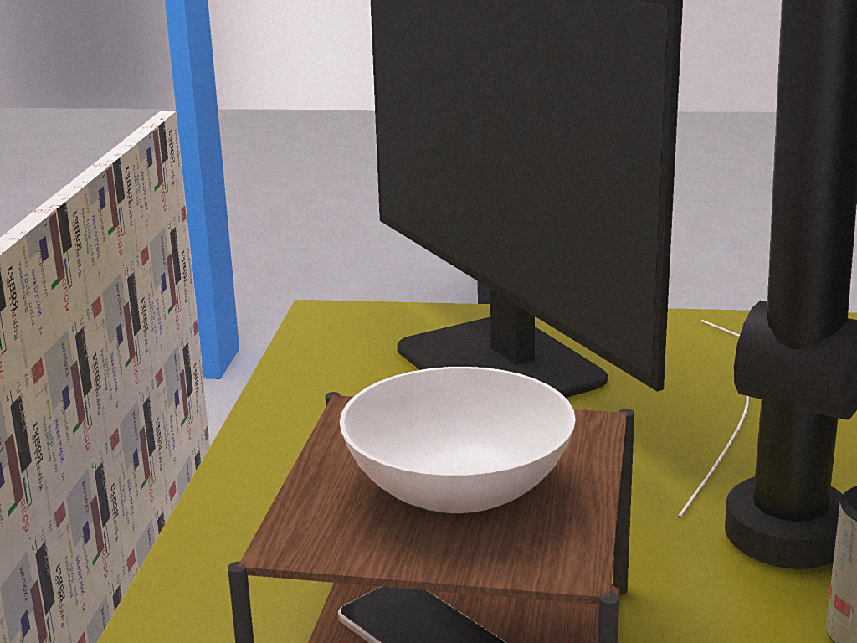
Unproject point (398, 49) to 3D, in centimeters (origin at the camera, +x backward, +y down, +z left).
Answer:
(-154.6, -32.1, 3.5)

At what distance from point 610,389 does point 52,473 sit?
592 mm

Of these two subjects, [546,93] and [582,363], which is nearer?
[546,93]

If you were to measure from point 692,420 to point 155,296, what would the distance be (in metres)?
0.653

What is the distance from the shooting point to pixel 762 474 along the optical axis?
111.9 centimetres

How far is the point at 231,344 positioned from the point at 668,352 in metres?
1.850

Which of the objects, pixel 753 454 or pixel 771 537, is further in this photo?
pixel 753 454

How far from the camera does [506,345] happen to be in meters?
1.482

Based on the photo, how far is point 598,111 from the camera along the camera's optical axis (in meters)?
1.210

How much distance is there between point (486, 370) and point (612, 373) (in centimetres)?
52.3

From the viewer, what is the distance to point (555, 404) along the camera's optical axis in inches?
36.71

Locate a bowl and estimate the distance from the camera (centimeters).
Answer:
[458, 435], 96.8 centimeters

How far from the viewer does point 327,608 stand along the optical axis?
1.065m

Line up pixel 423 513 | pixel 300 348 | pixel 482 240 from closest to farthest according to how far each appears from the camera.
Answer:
pixel 423 513 → pixel 482 240 → pixel 300 348

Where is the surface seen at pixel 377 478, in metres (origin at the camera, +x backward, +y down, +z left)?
(-0.864, 0.103, 0.033)

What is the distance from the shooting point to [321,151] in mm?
4946

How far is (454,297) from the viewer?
3567mm

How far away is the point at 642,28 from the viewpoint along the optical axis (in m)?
1.126
